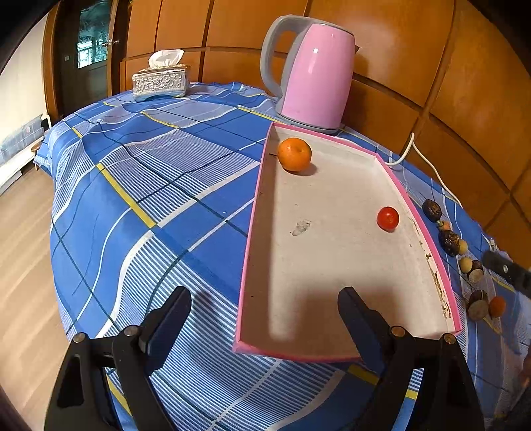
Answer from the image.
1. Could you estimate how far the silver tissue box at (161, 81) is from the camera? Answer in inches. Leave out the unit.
16.2
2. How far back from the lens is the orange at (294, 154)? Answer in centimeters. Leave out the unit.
21.7
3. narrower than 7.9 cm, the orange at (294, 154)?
yes
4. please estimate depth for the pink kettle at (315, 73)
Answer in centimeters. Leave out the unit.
28.1
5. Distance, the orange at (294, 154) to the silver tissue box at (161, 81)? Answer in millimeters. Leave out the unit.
511
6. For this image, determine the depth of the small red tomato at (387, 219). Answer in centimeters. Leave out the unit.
18.9
